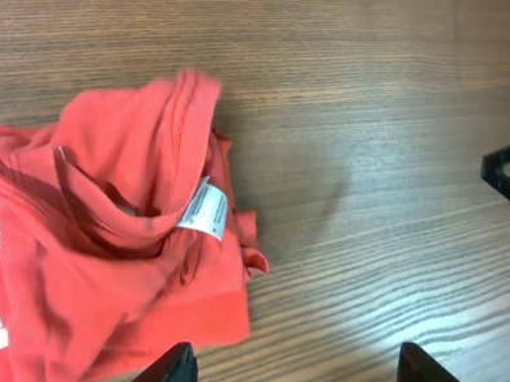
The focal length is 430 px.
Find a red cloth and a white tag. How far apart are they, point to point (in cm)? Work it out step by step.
Red cloth: pixel (46, 260), depth ≈ 22.3 cm
White tag: pixel (205, 213), depth ≈ 25.6 cm
Offset in the image plane ≈ 8.1 cm
Depth offset = 25.6 − 22.3 = 3.3 cm
Total distance = √(offset in the image plane² + depth offset²) = √(8.1² + 3.3²) = 8.7 cm
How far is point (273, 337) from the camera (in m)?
0.35
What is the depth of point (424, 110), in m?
0.41
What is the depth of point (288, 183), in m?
0.35
